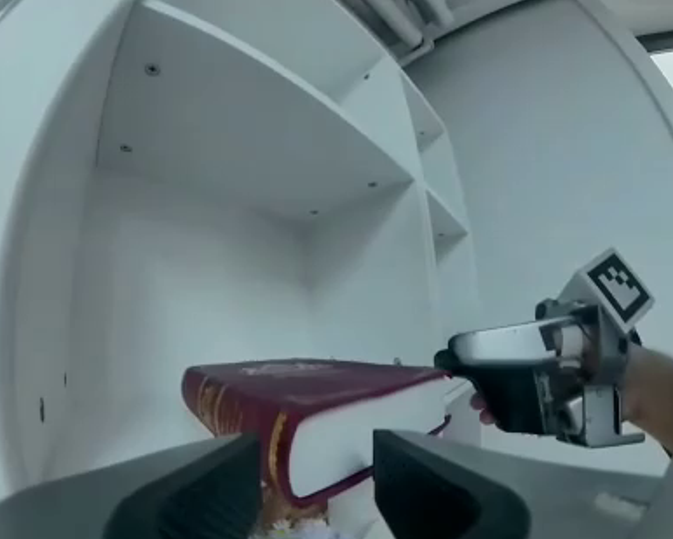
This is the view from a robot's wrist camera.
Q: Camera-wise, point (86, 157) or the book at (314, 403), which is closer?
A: Out of point (86, 157) and the book at (314, 403), closest to the camera is the book at (314, 403).
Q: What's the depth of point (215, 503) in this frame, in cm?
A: Point (215, 503) lies at roughly 5.6 cm from the camera.
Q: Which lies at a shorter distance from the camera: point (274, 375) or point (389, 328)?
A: Between point (274, 375) and point (389, 328), the one more in the foreground is point (274, 375).
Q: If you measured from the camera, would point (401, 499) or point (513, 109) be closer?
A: Between point (513, 109) and point (401, 499), the nearer to the camera turns out to be point (401, 499).
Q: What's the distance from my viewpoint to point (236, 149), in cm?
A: The estimated depth of point (236, 149) from the camera is 29.7 cm.
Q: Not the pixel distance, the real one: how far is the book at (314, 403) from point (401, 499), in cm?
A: Measured point to point, the book at (314, 403) and point (401, 499) are 5.7 cm apart.
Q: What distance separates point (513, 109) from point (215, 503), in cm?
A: Point (215, 503) lies at a distance from point (513, 109) of about 124.1 cm.
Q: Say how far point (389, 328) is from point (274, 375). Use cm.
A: The direct distance between point (389, 328) and point (274, 375) works out to 23.0 cm.
